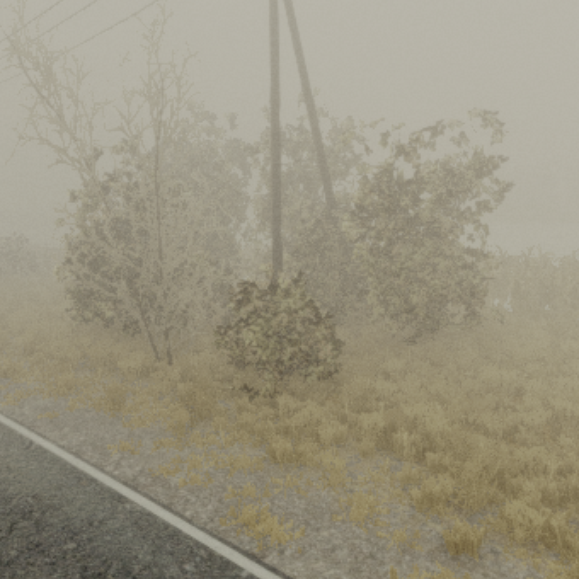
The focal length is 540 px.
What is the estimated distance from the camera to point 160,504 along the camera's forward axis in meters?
7.69

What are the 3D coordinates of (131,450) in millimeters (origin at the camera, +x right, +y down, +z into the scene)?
(-2765, 2764, 9401)

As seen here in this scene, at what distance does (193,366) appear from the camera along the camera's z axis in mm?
13284

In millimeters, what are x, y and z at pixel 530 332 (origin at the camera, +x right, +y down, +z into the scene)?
(5969, 1032, 14513)

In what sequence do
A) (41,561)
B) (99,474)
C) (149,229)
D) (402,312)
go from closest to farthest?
(41,561), (99,474), (149,229), (402,312)

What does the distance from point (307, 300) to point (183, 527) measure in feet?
19.7

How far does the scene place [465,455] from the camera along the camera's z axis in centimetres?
869

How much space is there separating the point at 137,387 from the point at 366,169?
737 cm

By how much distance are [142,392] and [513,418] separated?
295 inches

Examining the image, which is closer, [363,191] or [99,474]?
[99,474]

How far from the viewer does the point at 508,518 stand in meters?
7.35

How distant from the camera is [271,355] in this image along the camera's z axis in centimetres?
1105

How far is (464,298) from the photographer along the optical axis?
14.0m

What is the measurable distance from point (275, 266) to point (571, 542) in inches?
365

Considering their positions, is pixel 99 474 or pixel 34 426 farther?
pixel 34 426

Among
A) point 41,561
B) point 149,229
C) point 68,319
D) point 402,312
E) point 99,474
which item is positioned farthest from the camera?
point 68,319

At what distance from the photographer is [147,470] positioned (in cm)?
885

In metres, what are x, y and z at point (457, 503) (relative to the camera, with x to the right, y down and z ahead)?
(2.10, 2.71, 7.45)

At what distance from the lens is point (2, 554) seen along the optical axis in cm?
648

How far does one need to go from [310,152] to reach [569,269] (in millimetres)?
9070

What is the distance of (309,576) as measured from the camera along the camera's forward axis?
6432mm

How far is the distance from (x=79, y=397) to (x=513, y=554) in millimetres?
8783

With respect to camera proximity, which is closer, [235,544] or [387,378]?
[235,544]
